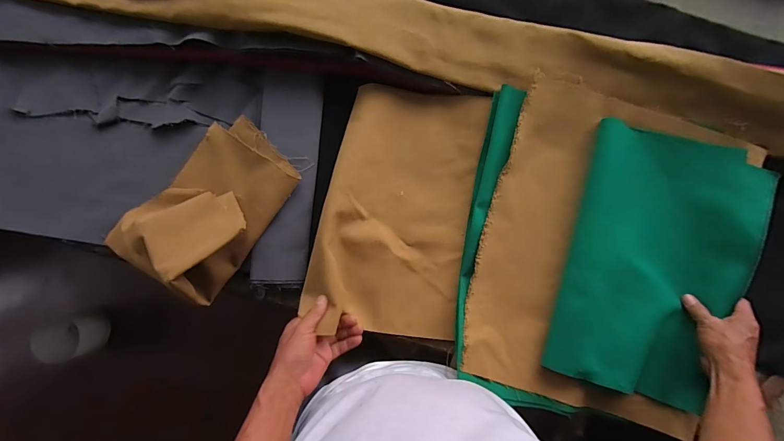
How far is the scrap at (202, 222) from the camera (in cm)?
49.8
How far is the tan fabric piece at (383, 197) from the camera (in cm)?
54.7
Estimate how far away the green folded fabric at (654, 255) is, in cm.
55.5
